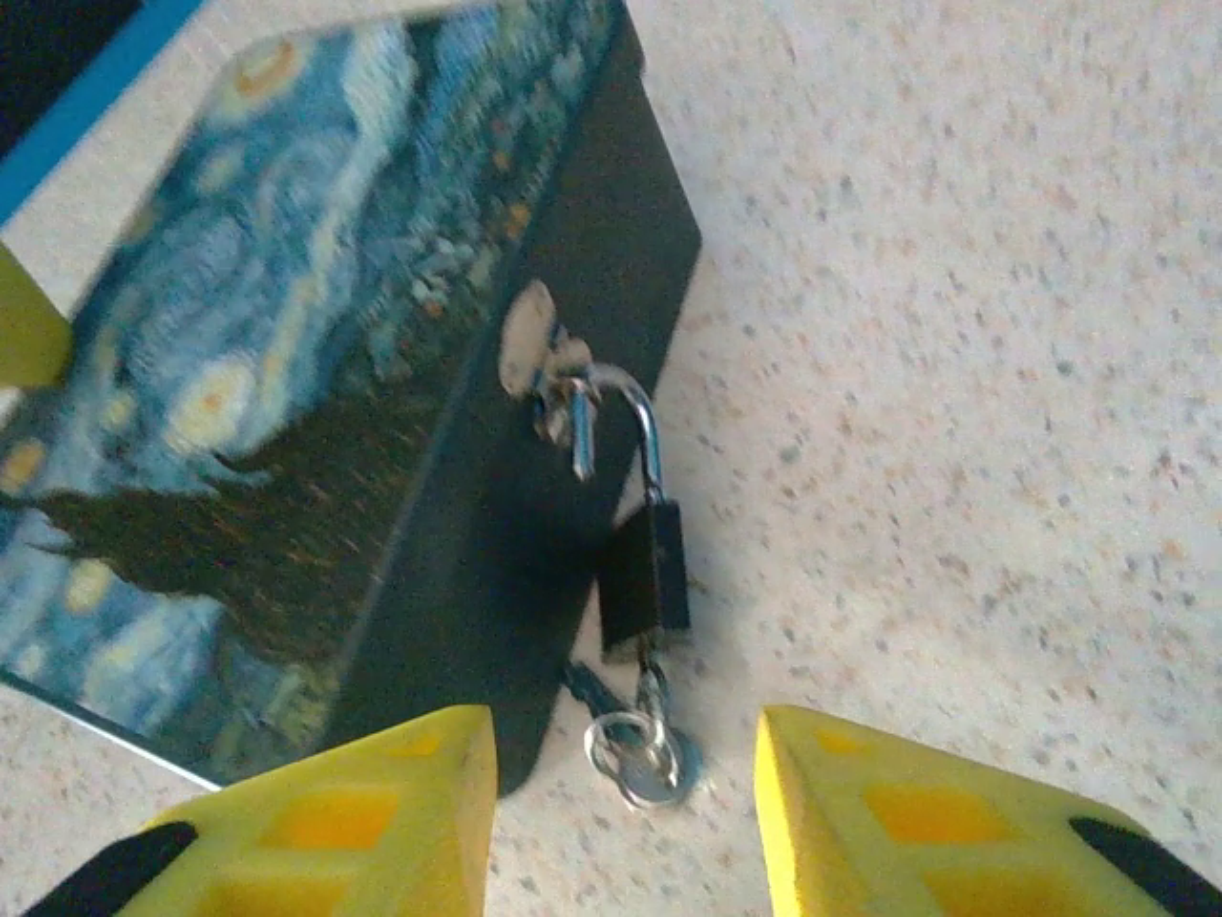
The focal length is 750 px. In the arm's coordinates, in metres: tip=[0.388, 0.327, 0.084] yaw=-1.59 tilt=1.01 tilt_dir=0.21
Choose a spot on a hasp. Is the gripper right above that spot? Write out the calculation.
Hasp: pixel (539, 365)
Where the gripper would land: (744, 796)
Error right in the image ≈ -0.021 m
Error up in the image ≈ 0.073 m
Image right, in the arm's axes = (cos(yaw), sin(yaw)) = (cos(-1.59), sin(-1.59)) = (-0.019, -1.000)
Image up, in the arm's axes = (-sin(yaw), cos(yaw)) = (1.000, -0.019)
Move = error right × image right + error up × image up = -0.021 × (-0.019, -1.000) + 0.073 × (1.000, -0.019) = (0.073, 0.020) m
New position = tip + move = (0.388, 0.327) + (0.073, 0.020) = (0.461, 0.347) m
Length of the move = √(0.073² + 0.020²) = 0.076 m
Lined up (within 0.02 m)? 0.076 ≥ 0.02, so no
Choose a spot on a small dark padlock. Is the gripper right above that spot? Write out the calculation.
Small dark padlock: pixel (648, 566)
Where the gripper would land: (744, 796)
Error right in the image ≈ -0.011 m
Error up in the image ≈ 0.042 m
Image right, in the arm's axes = (cos(yaw), sin(yaw)) = (cos(-1.59), sin(-1.59)) = (-0.019, -1.000)
Image up, in the arm's axes = (-sin(yaw), cos(yaw)) = (1.000, -0.019)
Move = error right × image right + error up × image up = -0.011 × (-0.019, -1.000) + 0.042 × (1.000, -0.019) = (0.042, 0.010) m
New position = tip + move = (0.388, 0.327) + (0.042, 0.010) = (0.430, 0.337) m
Length of the move = √(0.042² + 0.010²) = 0.043 m
Lined up (within 0.02 m)? 0.043 ≥ 0.02, so no
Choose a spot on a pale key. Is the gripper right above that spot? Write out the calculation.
Pale key: pixel (648, 736)
Where the gripper would land: (744, 796)
Error right in the image ≈ -0.018 m
Error up in the image ≈ 0.012 m
Image right, in the arm's axes = (cos(yaw), sin(yaw)) = (cos(-1.59), sin(-1.59)) = (-0.019, -1.000)
Image up, in the arm's axes = (-sin(yaw), cos(yaw)) = (1.000, -0.019)
Move = error right × image right + error up × image up = -0.018 × (-0.019, -1.000) + 0.012 × (1.000, -0.019) = (0.012, 0.018) m
New position = tip + move = (0.388, 0.327) + (0.012, 0.018) = (0.400, 0.345) m
Length of the move = √(0.012² + 0.018²) = 0.022 m
Lined up (within 0.02 m)? 0.022 ≥ 0.02, so no
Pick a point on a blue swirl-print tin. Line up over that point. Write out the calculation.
Blue swirl-print tin: pixel (249, 381)
Where the gripper would land: (744, 796)
Error right in the image ≈ -0.077 m
Error up in the image ≈ 0.072 m
Image right, in the arm's axes = (cos(yaw), sin(yaw)) = (cos(-1.59), sin(-1.59)) = (-0.019, -1.000)
Image up, in the arm's axes = (-sin(yaw), cos(yaw)) = (1.000, -0.019)
Move = error right × image right + error up × image up = -0.077 × (-0.019, -1.000) + 0.072 × (1.000, -0.019) = (0.073, 0.076) m
New position = tip + move = (0.388, 0.327) + (0.073, 0.076) = (0.461, 0.403) m
Length of the move = √(0.073² + 0.076²) = 0.105 m
Lined up before moving (within 0.02 m)? 0.105 ≥ 0.02, so no
